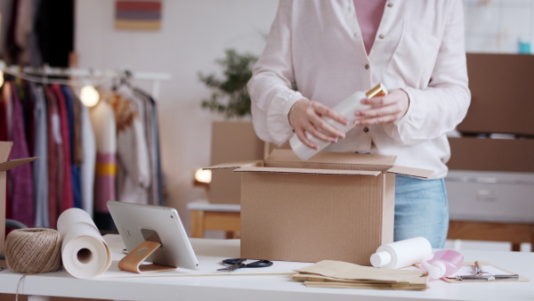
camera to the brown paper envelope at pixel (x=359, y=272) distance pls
1.71 m.
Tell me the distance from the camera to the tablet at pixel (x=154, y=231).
1.79 m.
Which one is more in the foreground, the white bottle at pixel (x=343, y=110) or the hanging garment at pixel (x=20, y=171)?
The white bottle.
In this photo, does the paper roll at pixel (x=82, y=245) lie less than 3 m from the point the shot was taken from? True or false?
True.
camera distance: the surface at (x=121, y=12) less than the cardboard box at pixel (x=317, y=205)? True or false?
False.
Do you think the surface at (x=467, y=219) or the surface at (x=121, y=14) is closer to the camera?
The surface at (x=467, y=219).
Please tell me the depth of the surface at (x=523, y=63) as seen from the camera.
3.31 m.
